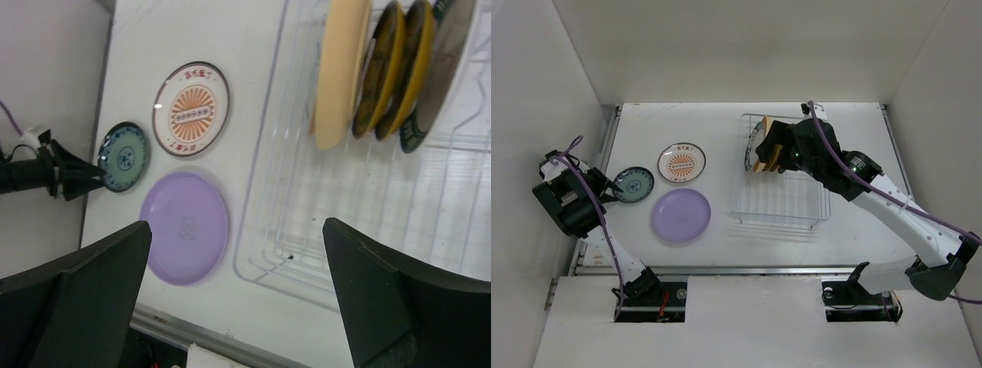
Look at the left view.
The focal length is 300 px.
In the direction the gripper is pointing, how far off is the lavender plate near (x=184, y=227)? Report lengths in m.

0.211m

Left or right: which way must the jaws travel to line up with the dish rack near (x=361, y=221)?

right

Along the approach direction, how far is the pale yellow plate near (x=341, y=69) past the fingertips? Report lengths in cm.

14.8cm

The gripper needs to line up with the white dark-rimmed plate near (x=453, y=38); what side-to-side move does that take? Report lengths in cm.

right 16.9cm

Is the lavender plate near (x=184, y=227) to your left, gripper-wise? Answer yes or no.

yes

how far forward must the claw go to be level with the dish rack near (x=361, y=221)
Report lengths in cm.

14.3cm

